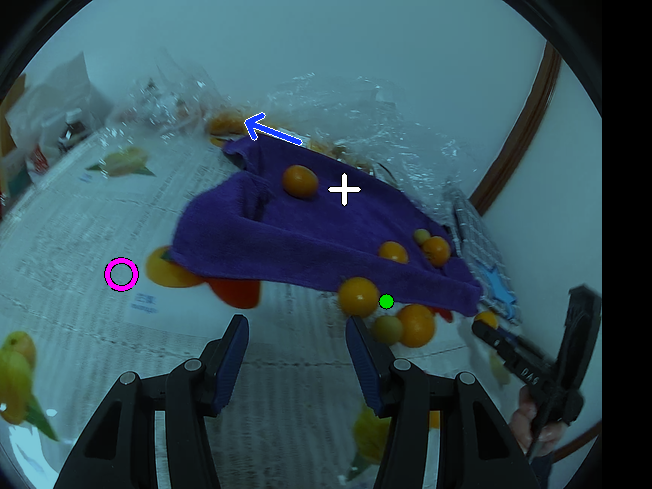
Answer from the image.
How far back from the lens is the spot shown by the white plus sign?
33.6 cm.

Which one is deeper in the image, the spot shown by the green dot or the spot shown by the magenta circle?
The spot shown by the green dot.

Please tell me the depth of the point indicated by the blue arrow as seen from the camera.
34.2 cm.

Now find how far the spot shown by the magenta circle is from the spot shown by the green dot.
22.0 cm.

